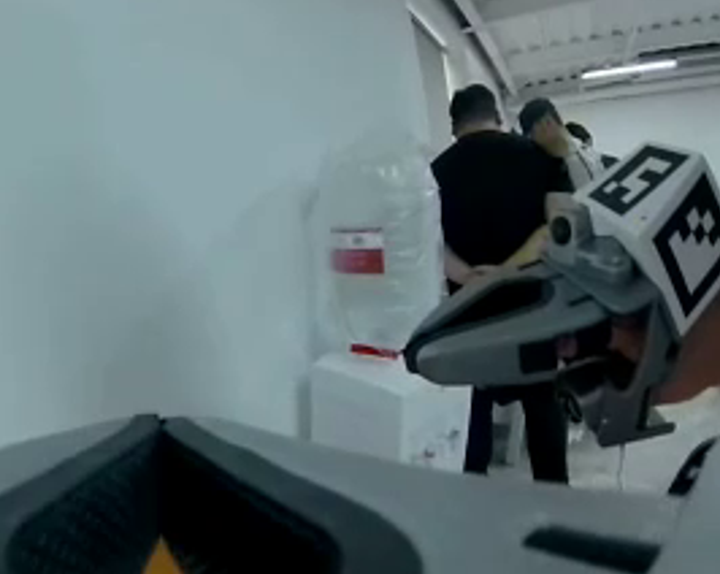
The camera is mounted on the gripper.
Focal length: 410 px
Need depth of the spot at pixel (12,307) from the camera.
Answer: 0.439 m
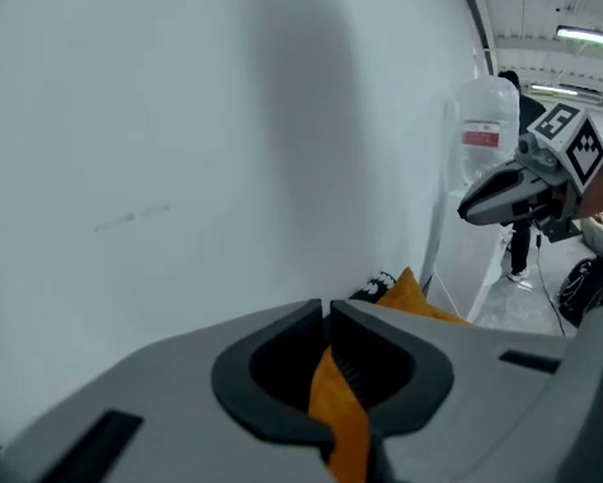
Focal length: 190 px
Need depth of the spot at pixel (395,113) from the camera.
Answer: 0.430 m
